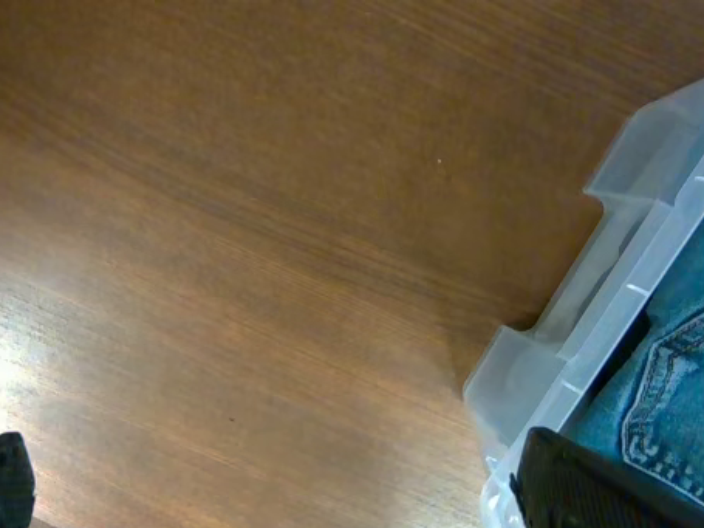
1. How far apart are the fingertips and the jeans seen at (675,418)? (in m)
0.236 m
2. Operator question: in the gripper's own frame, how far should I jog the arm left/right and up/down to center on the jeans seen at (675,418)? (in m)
0.187 m to the right, then 0.090 m down
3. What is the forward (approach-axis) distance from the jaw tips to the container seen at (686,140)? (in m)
0.170 m
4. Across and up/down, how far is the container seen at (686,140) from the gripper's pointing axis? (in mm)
192 mm to the right, then 28 mm up
